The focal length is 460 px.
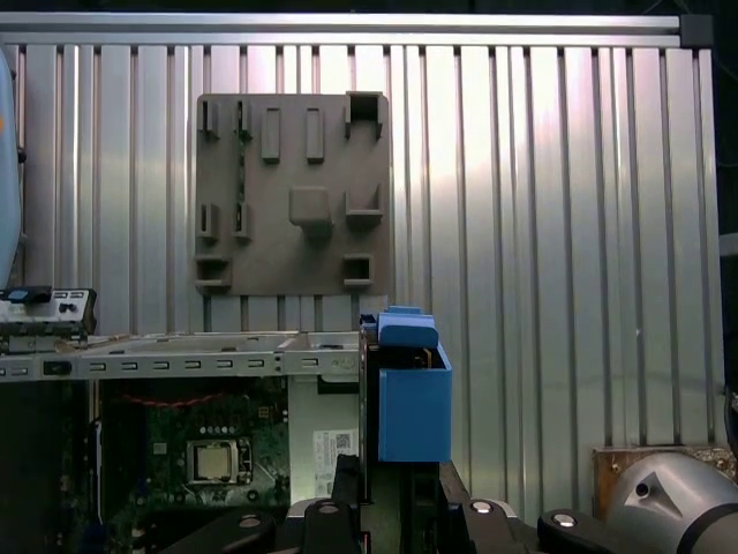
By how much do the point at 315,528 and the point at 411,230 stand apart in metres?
0.421

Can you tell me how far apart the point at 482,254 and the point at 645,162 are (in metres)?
0.217

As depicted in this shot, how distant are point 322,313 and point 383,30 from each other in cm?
32.3

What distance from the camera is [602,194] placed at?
51.1cm

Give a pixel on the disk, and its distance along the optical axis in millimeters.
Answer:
(414,398), 121 millimeters

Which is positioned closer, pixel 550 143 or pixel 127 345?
pixel 127 345

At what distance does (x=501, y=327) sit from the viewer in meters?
0.501

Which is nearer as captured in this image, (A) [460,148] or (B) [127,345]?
(B) [127,345]

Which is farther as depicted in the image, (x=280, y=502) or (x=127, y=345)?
(x=280, y=502)

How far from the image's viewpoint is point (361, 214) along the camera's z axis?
455 millimetres

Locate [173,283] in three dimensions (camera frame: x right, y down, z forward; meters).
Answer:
(-0.210, 0.001, 0.487)

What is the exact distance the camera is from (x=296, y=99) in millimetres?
492

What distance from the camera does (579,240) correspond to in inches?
20.01

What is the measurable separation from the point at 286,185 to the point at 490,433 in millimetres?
348

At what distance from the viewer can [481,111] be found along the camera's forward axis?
0.510 meters

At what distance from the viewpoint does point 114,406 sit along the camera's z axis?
1.363ft

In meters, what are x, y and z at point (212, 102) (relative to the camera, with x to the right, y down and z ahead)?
(-0.164, -0.189, 0.474)

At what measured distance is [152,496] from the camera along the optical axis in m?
0.462
